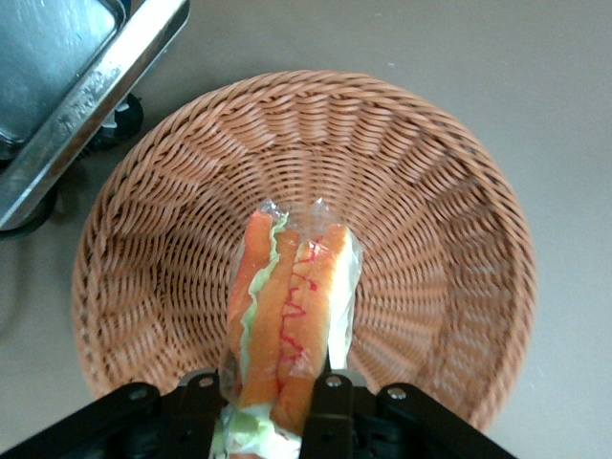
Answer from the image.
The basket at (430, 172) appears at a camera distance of 25 centimetres.
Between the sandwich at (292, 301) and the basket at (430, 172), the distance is 16 centimetres.
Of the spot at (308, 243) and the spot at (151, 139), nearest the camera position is the spot at (308, 243).
